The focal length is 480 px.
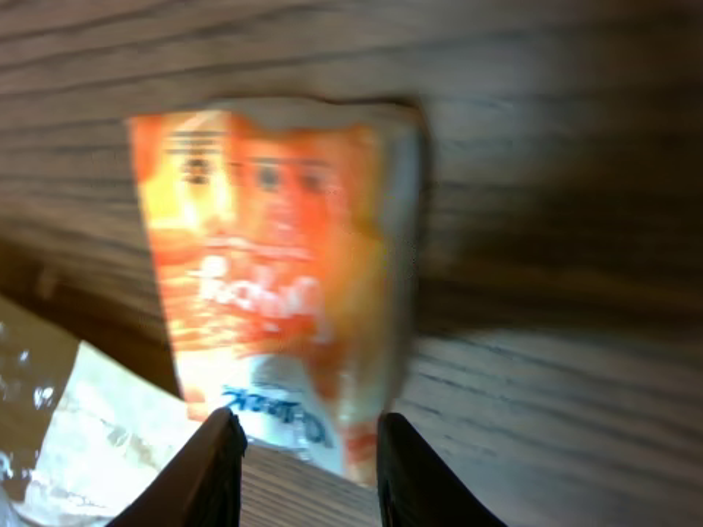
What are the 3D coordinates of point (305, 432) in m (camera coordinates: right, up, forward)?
(-0.009, -0.034, 0.094)

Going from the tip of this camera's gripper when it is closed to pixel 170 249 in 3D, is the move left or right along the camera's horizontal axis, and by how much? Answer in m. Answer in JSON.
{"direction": "left", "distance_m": 0.029}

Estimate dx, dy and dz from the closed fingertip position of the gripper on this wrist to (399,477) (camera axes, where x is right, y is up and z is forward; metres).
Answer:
(0.014, 0.001, -0.019)

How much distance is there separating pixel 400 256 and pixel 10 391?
0.417 feet

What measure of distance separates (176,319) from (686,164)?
0.096 m

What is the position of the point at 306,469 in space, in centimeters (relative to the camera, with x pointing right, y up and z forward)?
(-1.4, -6.4, 14.6)

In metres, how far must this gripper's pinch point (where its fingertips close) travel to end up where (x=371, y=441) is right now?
0.010

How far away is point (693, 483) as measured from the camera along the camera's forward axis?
103mm

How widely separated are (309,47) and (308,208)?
1.39 inches

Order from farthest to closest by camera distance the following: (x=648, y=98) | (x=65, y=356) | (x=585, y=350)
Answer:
(x=65, y=356), (x=585, y=350), (x=648, y=98)

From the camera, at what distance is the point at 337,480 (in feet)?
0.471

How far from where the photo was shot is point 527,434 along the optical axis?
11.2 cm

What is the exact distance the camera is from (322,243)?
3.24 inches

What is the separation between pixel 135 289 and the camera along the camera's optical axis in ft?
0.461

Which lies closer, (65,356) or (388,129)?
(388,129)

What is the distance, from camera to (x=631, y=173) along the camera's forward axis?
83 millimetres

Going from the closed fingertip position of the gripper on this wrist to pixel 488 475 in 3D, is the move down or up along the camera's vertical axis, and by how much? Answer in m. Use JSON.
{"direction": "down", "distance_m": 0.019}

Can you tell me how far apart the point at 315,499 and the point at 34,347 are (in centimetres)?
9.8

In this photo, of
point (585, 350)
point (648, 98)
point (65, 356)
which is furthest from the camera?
point (65, 356)

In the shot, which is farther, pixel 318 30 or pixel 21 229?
pixel 21 229

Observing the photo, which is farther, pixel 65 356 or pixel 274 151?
pixel 65 356

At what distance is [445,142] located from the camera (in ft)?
0.300

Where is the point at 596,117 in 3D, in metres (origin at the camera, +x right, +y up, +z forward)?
(0.041, 0.024, 0.082)

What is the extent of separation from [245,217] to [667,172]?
71mm

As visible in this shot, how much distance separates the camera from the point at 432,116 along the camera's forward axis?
0.296 ft

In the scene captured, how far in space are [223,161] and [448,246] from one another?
0.159ft

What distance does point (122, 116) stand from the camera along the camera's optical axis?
116mm
